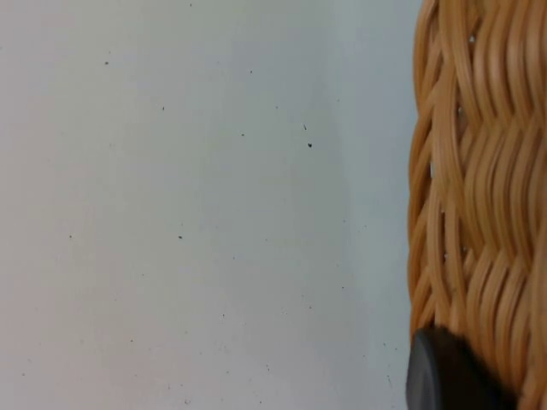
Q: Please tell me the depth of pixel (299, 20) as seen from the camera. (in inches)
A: Its depth is about 11.9 inches.
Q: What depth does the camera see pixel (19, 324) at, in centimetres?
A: It's about 22.5 centimetres away.
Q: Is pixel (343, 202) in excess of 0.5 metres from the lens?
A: No
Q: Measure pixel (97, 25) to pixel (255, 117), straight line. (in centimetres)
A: ~8.9 centimetres
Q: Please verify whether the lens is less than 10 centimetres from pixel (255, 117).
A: No
